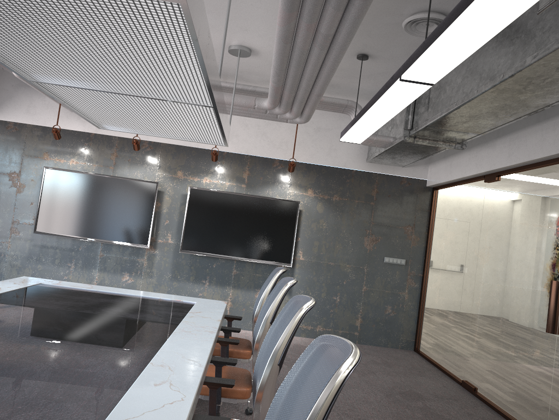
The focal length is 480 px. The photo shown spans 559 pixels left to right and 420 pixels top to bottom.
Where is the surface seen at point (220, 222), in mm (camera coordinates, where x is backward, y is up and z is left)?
(-6943, -176, 842)

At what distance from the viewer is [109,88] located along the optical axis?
3.45m

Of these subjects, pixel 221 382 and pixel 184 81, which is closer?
pixel 221 382

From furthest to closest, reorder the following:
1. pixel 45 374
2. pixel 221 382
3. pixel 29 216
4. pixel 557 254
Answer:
pixel 29 216 → pixel 557 254 → pixel 221 382 → pixel 45 374

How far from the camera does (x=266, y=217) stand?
22.9 feet

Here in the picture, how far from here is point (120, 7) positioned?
206 cm

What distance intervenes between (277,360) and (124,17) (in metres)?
1.65

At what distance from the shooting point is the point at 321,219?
715 cm

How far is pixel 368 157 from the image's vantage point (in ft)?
23.2

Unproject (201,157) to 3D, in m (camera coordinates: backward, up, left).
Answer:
(-7.09, 0.77, 1.14)

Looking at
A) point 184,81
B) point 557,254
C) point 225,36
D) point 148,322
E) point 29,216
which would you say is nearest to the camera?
point 184,81

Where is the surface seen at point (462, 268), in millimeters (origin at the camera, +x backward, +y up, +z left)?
(-5967, -723, -2251)

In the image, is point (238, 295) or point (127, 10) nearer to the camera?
point (127, 10)

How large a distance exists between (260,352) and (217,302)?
1.99m

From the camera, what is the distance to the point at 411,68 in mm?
2688

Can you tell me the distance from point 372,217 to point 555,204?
10.2 ft

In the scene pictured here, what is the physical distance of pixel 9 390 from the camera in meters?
1.79

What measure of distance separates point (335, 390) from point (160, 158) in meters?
6.28

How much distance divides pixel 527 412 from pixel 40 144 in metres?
6.81

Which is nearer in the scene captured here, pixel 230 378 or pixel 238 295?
pixel 230 378

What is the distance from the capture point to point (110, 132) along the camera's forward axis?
703 cm

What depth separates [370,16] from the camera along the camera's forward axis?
406 centimetres

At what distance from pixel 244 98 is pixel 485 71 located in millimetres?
2613
